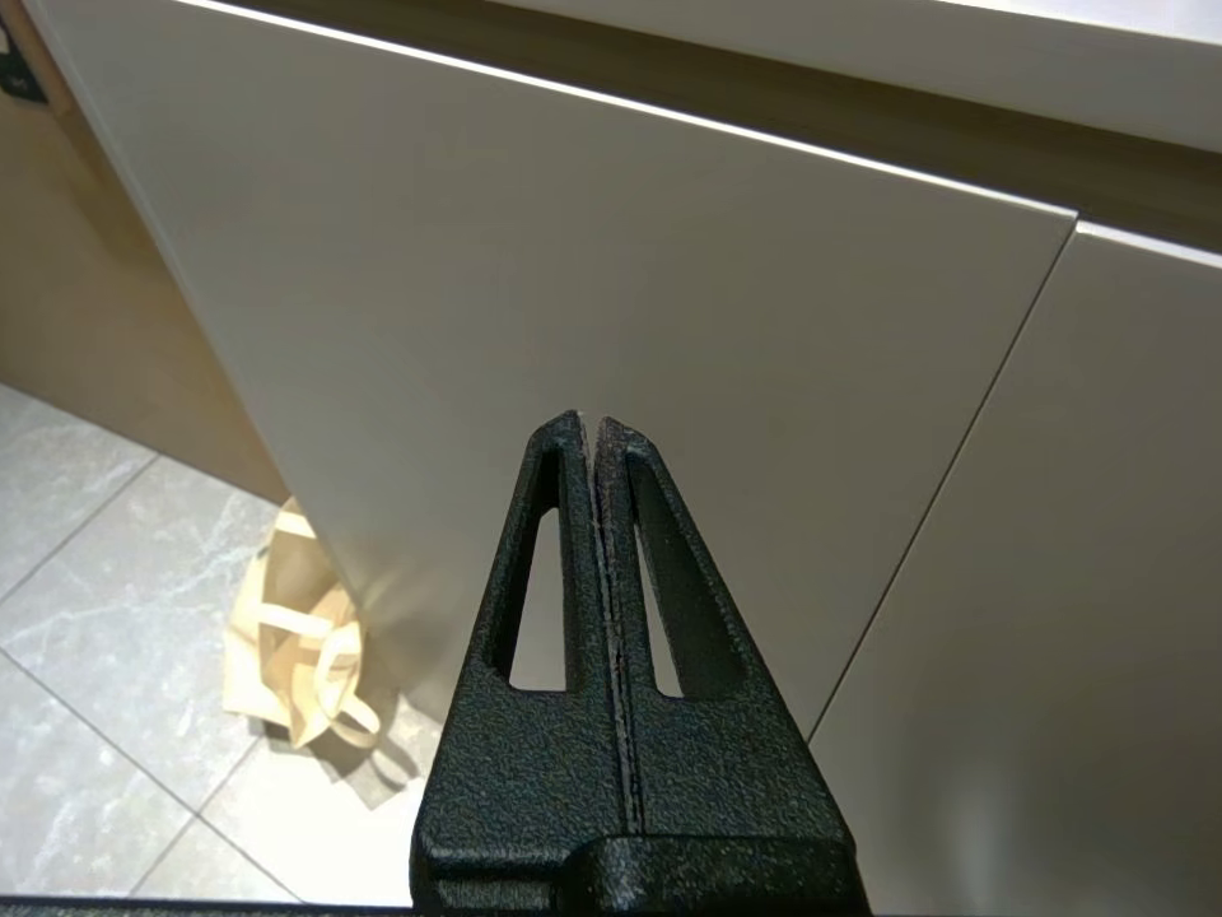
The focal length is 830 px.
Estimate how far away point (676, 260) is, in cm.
31.9
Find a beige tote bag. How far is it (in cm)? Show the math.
Pixel: (301, 636)
Opposite edges: (228, 624), (359, 622)
Apparent size = √((359 − 228)² + (624 − 622)²) = 131 px
Actual size ≈ 16.5 cm
Depth = focal length × actual size ÷ apparent size = 830 × 16.5 ÷ 131 = 104.5 cm
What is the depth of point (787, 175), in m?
0.267
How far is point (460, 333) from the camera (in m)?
0.442
